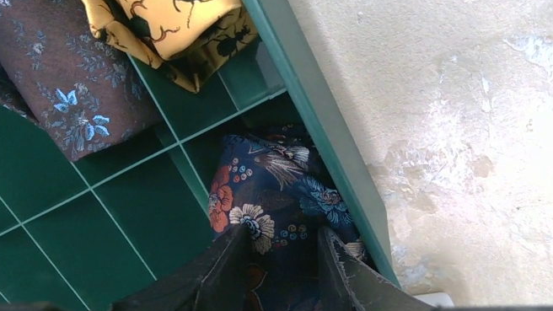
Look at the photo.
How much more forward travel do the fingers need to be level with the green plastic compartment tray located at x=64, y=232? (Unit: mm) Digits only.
38

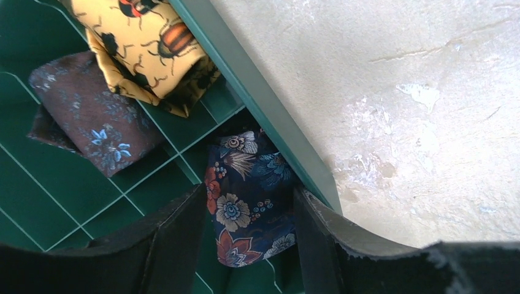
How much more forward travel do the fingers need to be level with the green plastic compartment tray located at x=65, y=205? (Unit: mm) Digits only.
24

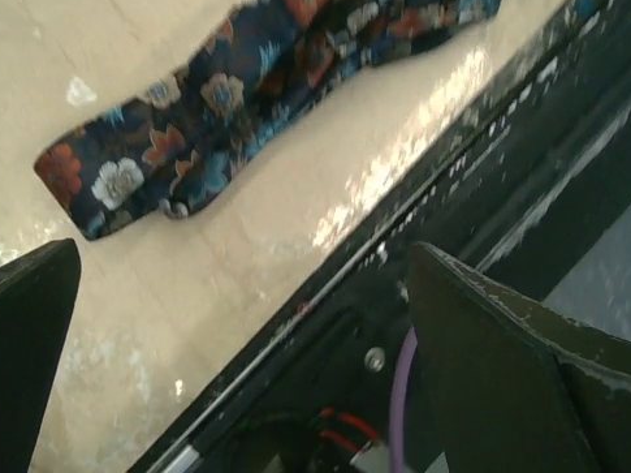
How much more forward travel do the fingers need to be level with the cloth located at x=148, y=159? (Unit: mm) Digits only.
117

